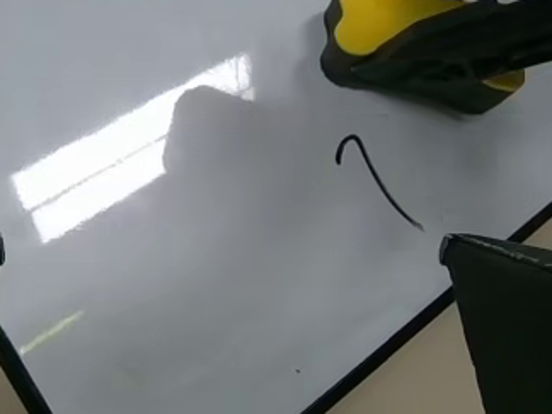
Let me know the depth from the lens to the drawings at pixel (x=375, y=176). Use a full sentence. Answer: The range from the camera to the drawings at pixel (x=375, y=176) is 253 millimeters.
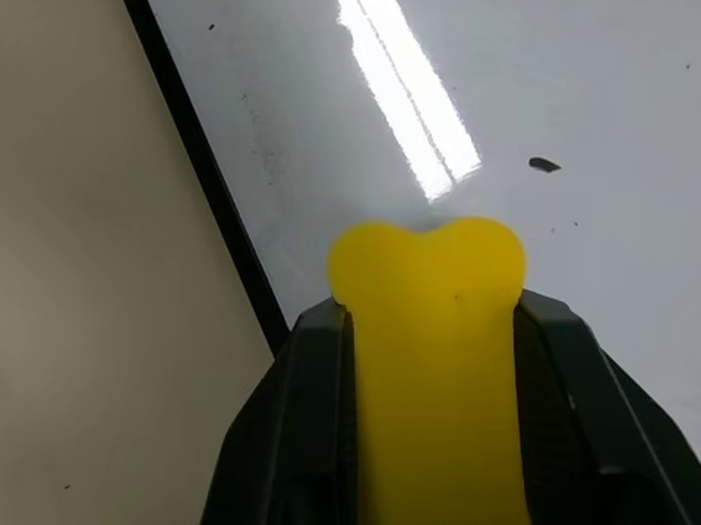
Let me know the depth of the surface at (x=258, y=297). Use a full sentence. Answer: The range from the camera to the surface at (x=258, y=297) is 115 millimeters.
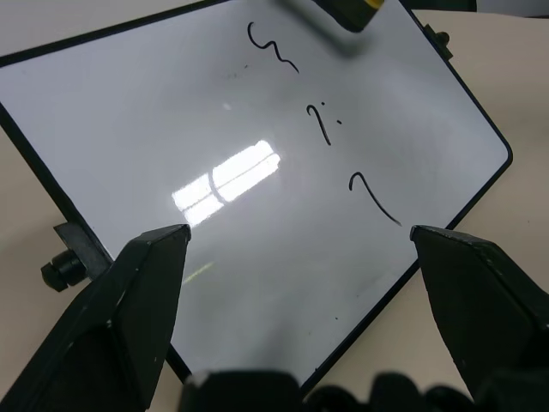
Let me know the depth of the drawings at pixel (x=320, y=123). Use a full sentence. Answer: The range from the camera to the drawings at pixel (x=320, y=123) is 219 millimeters.
